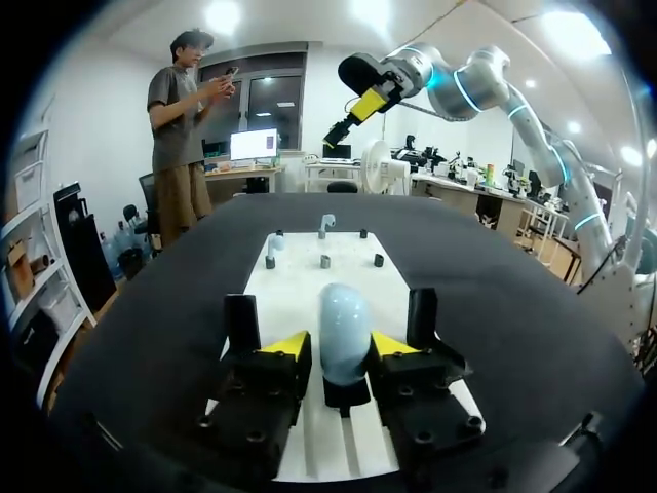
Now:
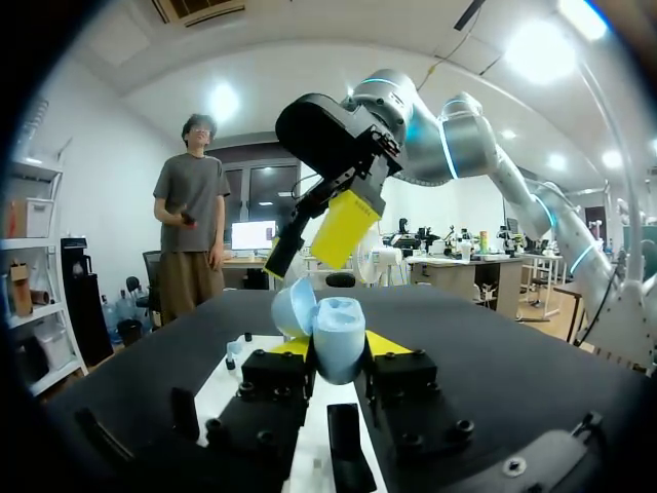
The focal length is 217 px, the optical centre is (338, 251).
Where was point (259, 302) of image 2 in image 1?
[275, 204]
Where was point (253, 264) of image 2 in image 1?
[253, 173]
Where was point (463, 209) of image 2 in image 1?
[471, 137]
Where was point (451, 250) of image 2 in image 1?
[455, 174]
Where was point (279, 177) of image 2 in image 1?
[280, 87]
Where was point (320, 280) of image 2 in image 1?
[321, 188]
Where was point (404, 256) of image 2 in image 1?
[410, 171]
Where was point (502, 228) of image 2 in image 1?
[509, 167]
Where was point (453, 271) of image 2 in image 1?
[456, 195]
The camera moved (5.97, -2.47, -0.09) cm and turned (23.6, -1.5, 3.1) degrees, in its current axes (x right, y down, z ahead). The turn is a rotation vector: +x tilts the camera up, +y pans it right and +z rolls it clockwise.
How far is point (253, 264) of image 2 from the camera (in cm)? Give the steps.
In image 1: (253, 173)
Lens distortion: too large to triangulate
Depth ≈ 188.6 cm
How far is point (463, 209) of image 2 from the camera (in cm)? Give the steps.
In image 1: (471, 137)
Lens distortion: too large to triangulate
Depth ≈ 274.3 cm
